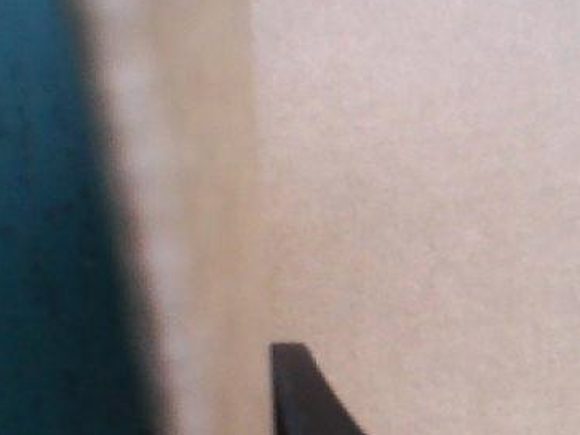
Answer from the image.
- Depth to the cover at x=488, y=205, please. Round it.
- 0.15 m.
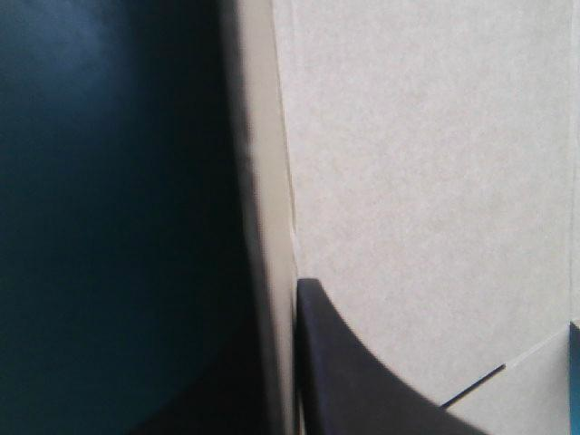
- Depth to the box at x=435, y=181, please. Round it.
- 0.22 m.
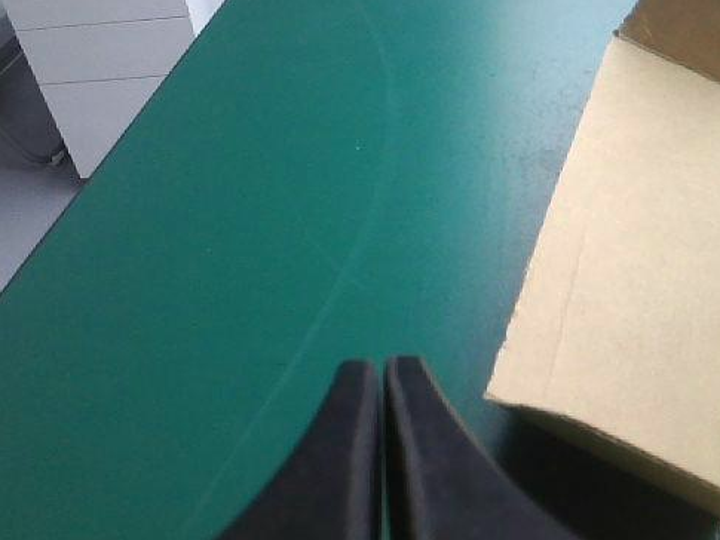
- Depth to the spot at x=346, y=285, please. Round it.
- 0.39 m.
